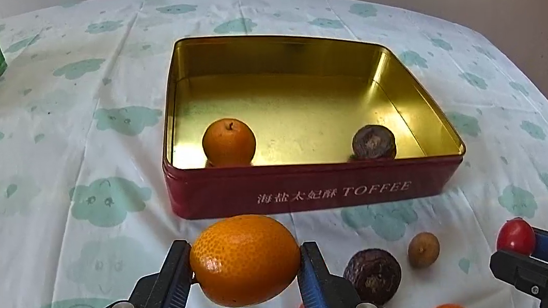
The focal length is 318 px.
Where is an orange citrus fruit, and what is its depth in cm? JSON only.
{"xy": [245, 260], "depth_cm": 10.3}
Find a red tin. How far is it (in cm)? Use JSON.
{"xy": [309, 197], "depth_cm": 21.7}
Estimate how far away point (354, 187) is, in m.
0.215
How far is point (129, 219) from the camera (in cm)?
21.6
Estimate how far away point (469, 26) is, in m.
0.693
